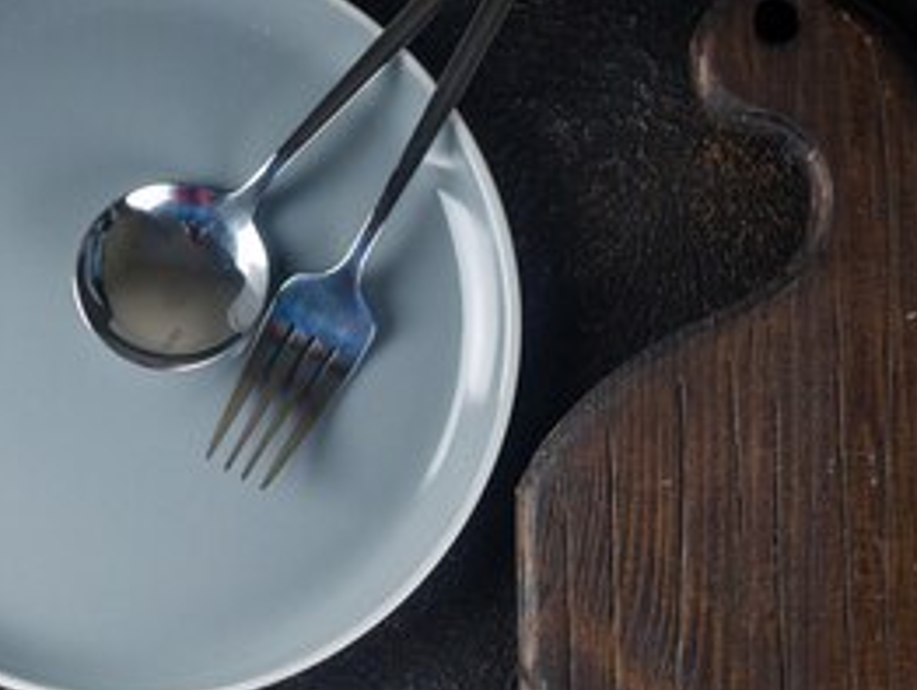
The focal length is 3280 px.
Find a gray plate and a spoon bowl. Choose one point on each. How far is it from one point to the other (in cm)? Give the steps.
Gray plate: pixel (29, 401), depth ~ 91.2 cm
Spoon bowl: pixel (173, 274), depth ~ 90.0 cm
Offset in the image plane ~ 5.4 cm
Depth offset = 91.2 - 90.0 = 1.2 cm
Total distance = sqrt(offset in the image plane**2 + depth offset**2) = sqrt(5.4**2 + 1.2**2) = 5.5 cm
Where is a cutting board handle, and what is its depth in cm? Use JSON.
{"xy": [831, 117], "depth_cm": 89.5}
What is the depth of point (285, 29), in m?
0.907
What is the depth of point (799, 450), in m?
0.908
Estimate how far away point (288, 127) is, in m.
0.911
